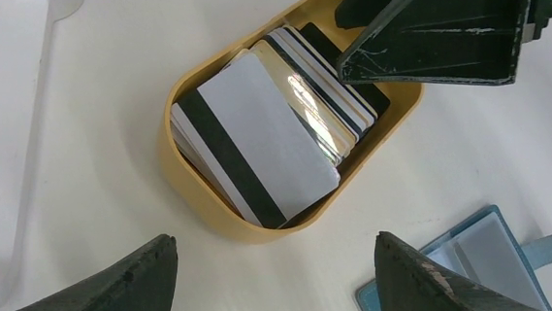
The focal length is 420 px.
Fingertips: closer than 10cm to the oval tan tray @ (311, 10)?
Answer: nope
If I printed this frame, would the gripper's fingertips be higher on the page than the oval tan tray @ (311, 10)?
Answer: nope
